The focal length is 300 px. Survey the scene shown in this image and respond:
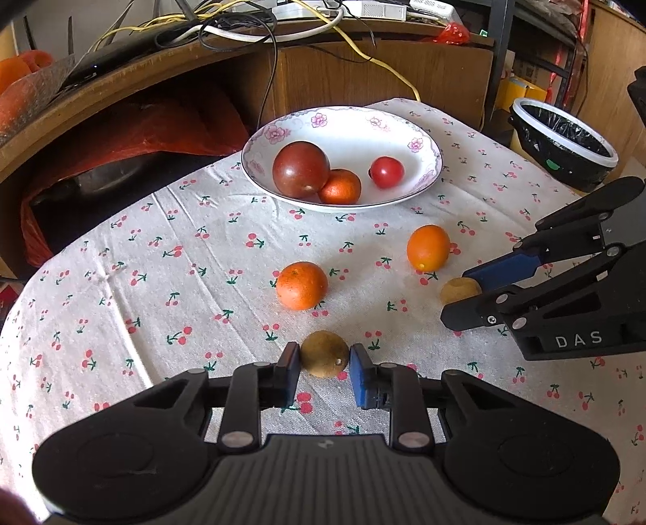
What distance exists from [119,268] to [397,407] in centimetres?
23.7

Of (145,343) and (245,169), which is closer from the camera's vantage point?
(145,343)

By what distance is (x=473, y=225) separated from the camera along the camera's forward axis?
0.23m

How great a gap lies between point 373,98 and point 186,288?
353 millimetres

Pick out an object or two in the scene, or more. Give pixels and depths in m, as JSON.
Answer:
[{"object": "desk", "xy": [121, 259], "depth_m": 0.215}, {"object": "small brown fruit", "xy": [324, 354], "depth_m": 0.143}, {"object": "floral bowl", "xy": [420, 133], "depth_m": 0.266}, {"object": "dark red fruit", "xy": [301, 169], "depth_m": 0.193}]

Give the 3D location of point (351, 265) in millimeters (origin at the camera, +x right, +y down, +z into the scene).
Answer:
(20, -10, 212)

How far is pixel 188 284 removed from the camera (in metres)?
0.20

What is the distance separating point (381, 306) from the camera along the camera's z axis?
190 millimetres

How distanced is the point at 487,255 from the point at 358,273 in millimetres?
106

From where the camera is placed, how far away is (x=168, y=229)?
234 millimetres

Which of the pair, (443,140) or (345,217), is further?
(443,140)

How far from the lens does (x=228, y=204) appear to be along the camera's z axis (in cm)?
25.1

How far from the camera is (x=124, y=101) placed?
298mm

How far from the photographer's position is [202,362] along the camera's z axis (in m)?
0.17

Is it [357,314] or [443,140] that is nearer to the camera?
[357,314]

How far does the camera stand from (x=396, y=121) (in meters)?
0.28

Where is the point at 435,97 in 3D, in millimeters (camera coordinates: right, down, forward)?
(186, -303, 408)

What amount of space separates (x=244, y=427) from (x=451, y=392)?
0.198ft
